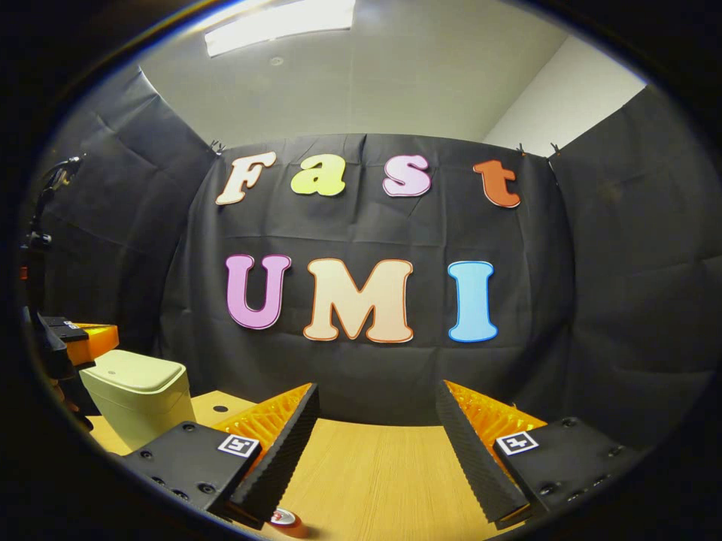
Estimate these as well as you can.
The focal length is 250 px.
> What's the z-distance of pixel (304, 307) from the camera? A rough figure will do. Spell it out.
Eight hundred four millimetres
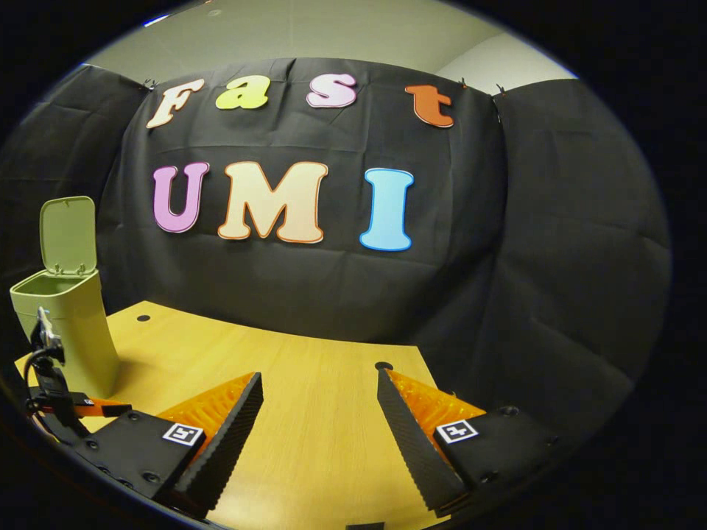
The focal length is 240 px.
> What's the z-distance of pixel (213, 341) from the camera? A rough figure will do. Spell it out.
Six hundred sixteen millimetres
